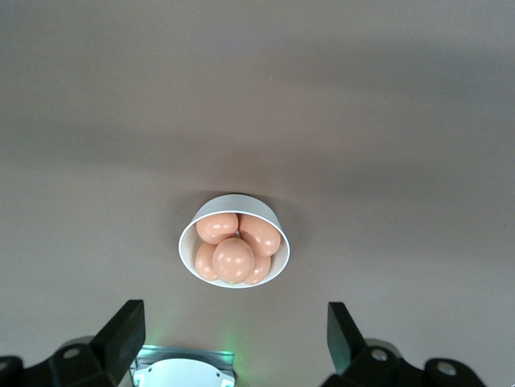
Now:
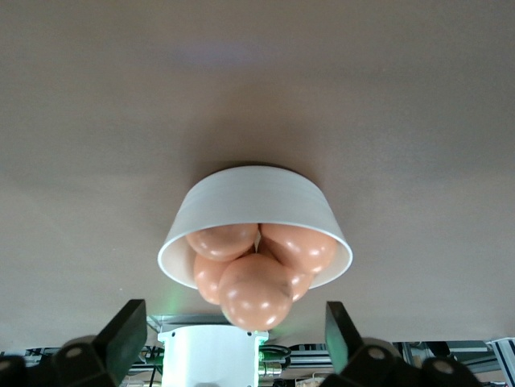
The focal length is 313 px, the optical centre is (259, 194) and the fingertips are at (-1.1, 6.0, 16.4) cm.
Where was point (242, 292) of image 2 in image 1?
[227, 252]
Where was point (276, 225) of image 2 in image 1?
[249, 221]
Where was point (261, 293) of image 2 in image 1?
[237, 253]
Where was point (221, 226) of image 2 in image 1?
[219, 214]
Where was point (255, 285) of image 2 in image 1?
[234, 248]
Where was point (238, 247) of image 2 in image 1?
[226, 230]
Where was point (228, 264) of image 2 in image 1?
[219, 243]
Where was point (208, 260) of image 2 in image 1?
[207, 244]
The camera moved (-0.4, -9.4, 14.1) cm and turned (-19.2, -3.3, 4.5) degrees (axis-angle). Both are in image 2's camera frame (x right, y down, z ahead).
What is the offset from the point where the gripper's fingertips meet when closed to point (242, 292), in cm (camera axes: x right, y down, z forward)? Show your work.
Same point in image 1: (227, 252)
Lens distortion: small
Without the rotation = (227, 252) rotated by (19.2, 3.3, -4.5) degrees = (246, 148)
Shift in y = 148 − 292 = -144 px
Pixels from centre = 148 − 194 = -46 px
Depth = (focal length × move down − pixels from centre × move ahead) / shift = (313 × (-9.4) − (-46) × 14.1) / (-144) = (-2942.2 − (-648.6)) / (-144) = -2293.6 / (-144) = 15.9 cm
Right of the camera = (x − centre x) × depth / focal length = (242 − 259) × 15.9 / 313 = -0.9 cm
Down from the camera = (y − centre y) × depth / focal length = (292 − 194) × 15.9 / 313 = 5.0 cm
Offset = (right, down, depth) − fingertips = (-0.9, 5.0, 15.9) − (-1.1, 6.0, 16.4) = (0.2, -1.0, -0.5) cm
Between the fingers? maybe
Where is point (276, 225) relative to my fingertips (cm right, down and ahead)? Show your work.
Same point in image 1: (249, 221)
Lens distortion: small
Without the rotation = (249, 221) rotated by (19.2, 3.3, -4.5) degrees = (265, 114)
Shift in y = 114 − 225 = -111 px
Pixels from centre = 114 − 194 = -80 px
Depth = (focal length × move down − pixels from centre × move ahead) / shift = (313 × (-9.4) − (-80) × 14.1) / (-111) = (-2942.2 − (-1128)) / (-111) = -1814.2 / (-111) = 16.3 cm
Right of the camera = (x − centre x) × depth / focal length = (276 − 259) × 16.3 / 313 = 0.9 cm
Down from the camera = (y − centre y) × depth / focal length = (225 − 194) × 16.3 / 313 = 1.6 cm
Offset = (right, down, depth) − fingertips = (0.9, 1.6, 16.3) − (-1.1, 6.0, 16.4) = (2.0, -4.4, -0.1) cm
Between the fingers? no
